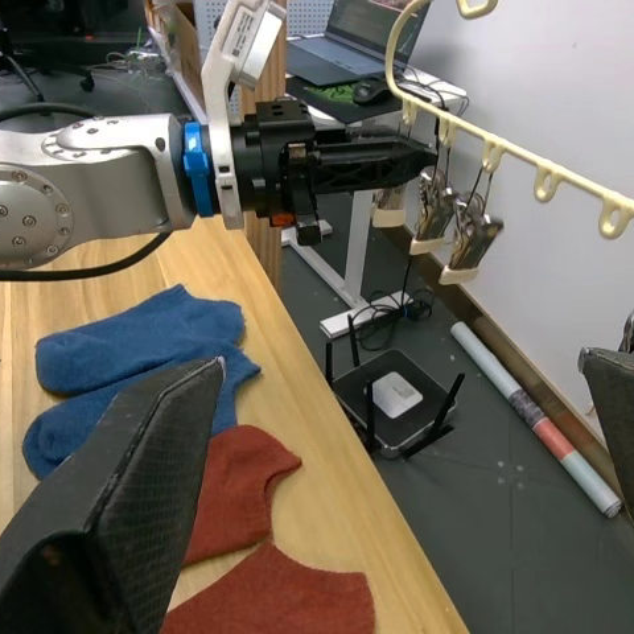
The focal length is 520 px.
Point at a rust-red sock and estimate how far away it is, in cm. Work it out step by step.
Position in the image: (247, 461)
Opposite edges: (234, 549), (260, 429)
Apparent span = √((260 - 234)² + (549 - 429)²) = 123 px
Physical span ≈ 9.3 cm
Distance = focal length × physical span / apparent span = 520 × 9.3 / 123 = 39.3 cm
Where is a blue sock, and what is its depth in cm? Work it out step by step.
Position in the image: (94, 355)
Opposite edges: (38, 380), (232, 303)
Apparent span = √((232 - 38)² + (380 - 303)²) = 209 px
Physical span ≈ 17.8 cm
Distance = focal length × physical span / apparent span = 520 × 17.8 / 209 = 44.3 cm
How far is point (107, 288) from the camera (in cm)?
53.3
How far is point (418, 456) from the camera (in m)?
1.123
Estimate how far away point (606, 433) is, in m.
0.098
